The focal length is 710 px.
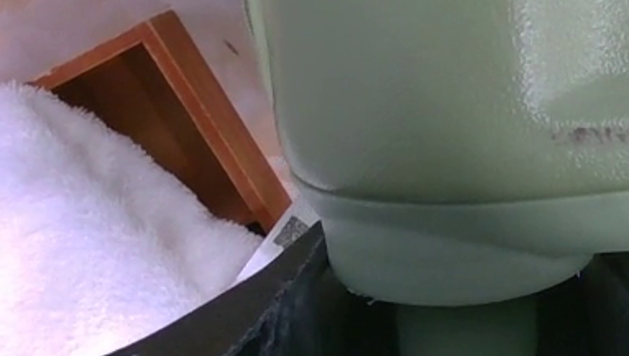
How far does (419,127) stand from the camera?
113 millimetres

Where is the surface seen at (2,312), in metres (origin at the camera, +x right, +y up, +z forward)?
(-0.105, -0.046, 0.278)

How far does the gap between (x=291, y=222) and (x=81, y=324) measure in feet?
0.268

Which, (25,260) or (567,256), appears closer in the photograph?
(567,256)

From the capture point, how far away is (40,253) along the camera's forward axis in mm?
273

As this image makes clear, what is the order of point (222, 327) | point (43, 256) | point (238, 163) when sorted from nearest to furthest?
point (222, 327), point (43, 256), point (238, 163)

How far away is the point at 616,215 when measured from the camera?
0.109 meters

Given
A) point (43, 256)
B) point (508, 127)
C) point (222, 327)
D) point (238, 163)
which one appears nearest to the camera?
point (222, 327)

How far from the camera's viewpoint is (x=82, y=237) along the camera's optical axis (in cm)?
27.0

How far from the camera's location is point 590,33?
10.2 cm

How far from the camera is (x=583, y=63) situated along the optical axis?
10.4 centimetres

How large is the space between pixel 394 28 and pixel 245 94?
240mm

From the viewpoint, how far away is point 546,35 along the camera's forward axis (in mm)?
104

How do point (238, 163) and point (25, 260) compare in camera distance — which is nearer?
point (25, 260)

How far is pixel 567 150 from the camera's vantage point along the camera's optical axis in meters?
0.107

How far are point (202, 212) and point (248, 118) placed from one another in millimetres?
63

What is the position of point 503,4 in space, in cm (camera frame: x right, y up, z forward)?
(2.8, 2.6, 10.3)

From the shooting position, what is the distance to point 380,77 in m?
0.112

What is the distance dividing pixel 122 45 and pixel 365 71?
197 millimetres

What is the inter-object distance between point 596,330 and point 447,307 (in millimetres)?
46

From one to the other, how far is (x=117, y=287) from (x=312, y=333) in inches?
7.71

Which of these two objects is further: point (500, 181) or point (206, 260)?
point (206, 260)

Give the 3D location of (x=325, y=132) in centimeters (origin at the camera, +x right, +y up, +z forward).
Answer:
(0.2, 0.8, 11.9)
